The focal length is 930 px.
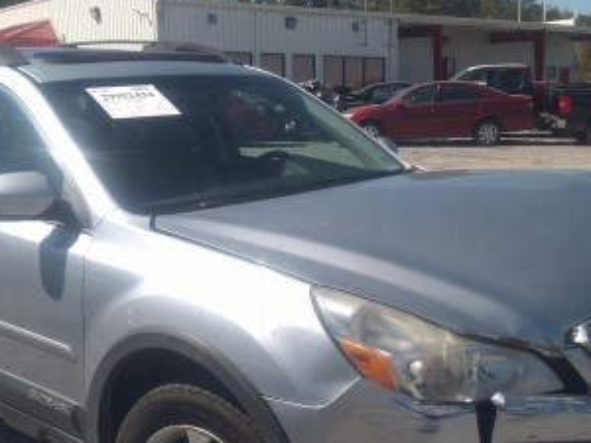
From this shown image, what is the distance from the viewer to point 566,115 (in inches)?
906

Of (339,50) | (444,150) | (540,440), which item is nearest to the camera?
(540,440)

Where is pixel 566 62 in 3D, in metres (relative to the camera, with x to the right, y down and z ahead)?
(13.13, -7.70, 46.00)

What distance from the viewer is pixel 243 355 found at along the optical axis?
2582 millimetres

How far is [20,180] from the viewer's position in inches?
125

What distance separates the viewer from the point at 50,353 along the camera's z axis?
329 centimetres

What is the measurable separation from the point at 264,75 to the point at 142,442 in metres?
2.15

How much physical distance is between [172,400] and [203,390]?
127 millimetres

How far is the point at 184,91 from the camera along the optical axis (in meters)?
3.97

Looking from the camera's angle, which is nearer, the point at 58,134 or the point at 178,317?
the point at 178,317

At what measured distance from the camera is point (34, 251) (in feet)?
10.9

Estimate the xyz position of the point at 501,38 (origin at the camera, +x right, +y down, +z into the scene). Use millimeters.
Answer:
(9288, -8235, 42865)

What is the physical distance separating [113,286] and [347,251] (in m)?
0.81

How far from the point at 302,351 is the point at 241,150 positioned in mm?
1543

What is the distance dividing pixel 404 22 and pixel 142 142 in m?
33.9

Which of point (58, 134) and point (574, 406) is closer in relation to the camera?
point (574, 406)

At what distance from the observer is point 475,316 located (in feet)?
8.10

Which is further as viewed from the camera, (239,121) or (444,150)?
(444,150)

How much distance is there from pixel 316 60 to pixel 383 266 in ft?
104

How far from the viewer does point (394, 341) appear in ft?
8.03

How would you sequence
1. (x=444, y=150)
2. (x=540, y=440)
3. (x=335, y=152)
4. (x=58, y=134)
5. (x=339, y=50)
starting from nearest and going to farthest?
(x=540, y=440) → (x=58, y=134) → (x=335, y=152) → (x=444, y=150) → (x=339, y=50)

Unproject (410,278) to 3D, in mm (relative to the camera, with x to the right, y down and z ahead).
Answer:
(319, 159, 2583)

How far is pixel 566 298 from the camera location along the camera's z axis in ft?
8.61
